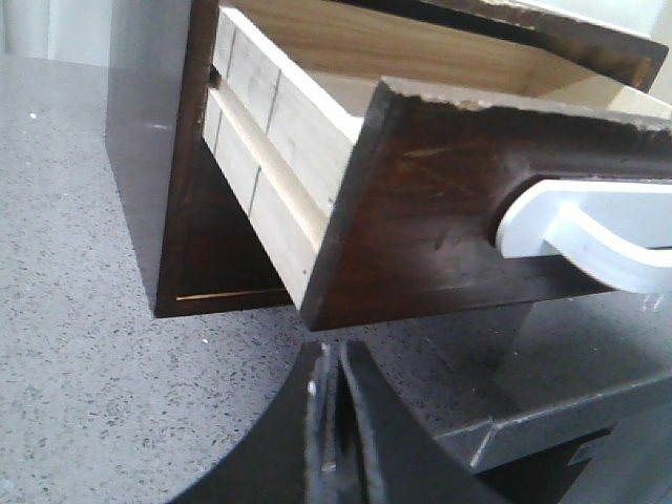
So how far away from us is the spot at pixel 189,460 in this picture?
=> about 23 cm
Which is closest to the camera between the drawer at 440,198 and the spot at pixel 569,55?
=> the drawer at 440,198
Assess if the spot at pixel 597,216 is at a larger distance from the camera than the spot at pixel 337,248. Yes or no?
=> yes
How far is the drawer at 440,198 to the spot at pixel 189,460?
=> about 17 cm
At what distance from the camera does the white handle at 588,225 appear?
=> about 16 cm
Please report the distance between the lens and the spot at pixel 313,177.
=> about 15 cm
